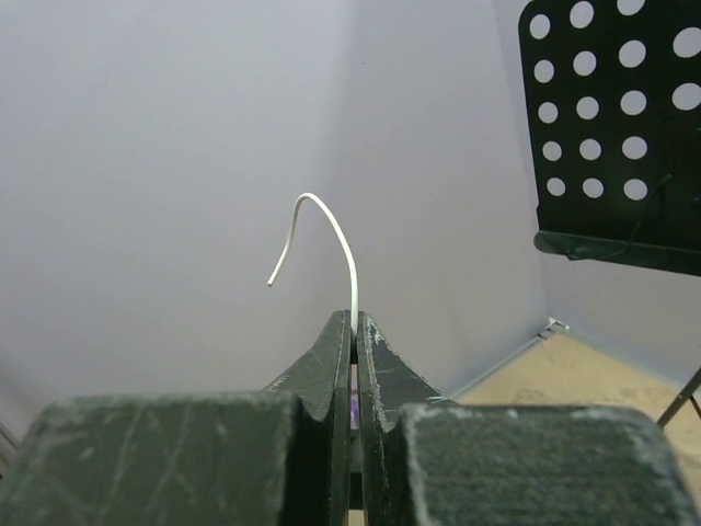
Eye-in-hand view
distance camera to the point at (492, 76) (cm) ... 84.4
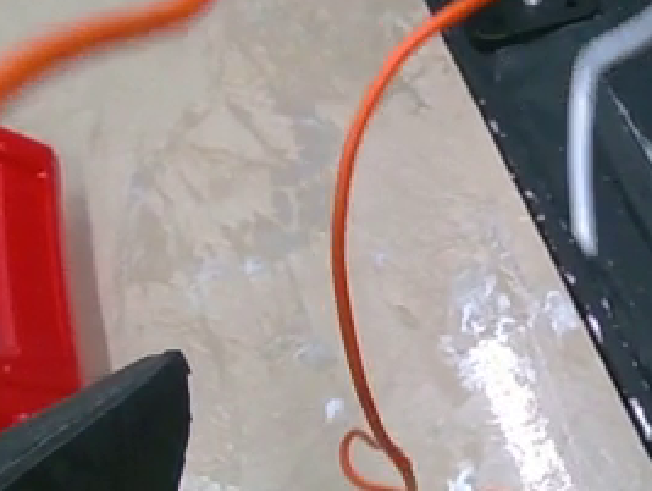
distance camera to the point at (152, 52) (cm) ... 49.7
